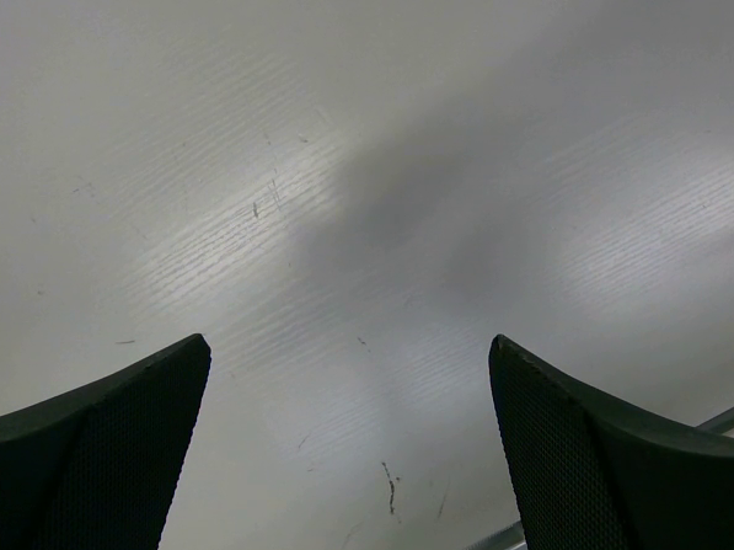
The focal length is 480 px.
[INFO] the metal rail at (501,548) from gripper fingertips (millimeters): 268
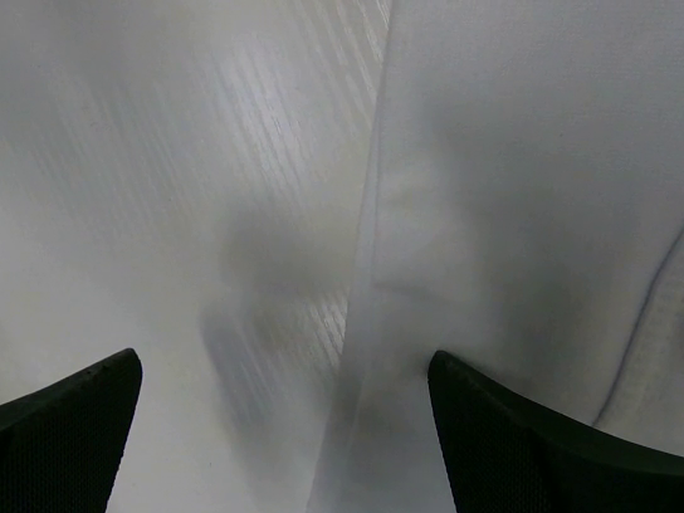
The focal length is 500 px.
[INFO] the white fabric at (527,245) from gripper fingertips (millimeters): 75
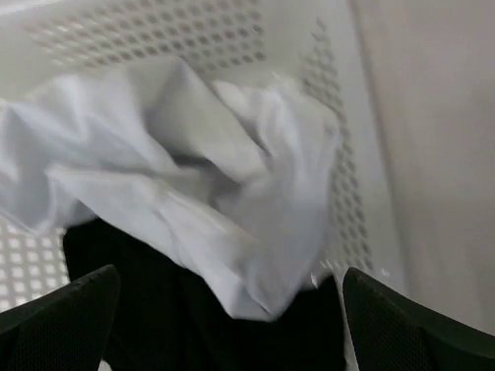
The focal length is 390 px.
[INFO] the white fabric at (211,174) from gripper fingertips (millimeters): 153
